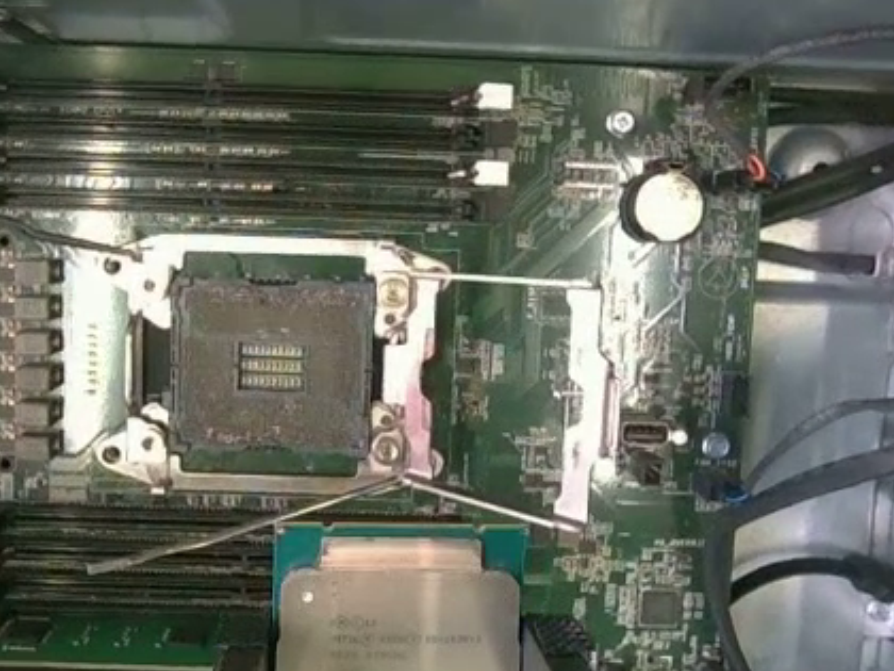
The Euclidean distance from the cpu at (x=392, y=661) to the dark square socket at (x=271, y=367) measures 12 centimetres.
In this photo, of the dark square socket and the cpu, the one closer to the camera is the cpu.
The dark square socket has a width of 6 centimetres.
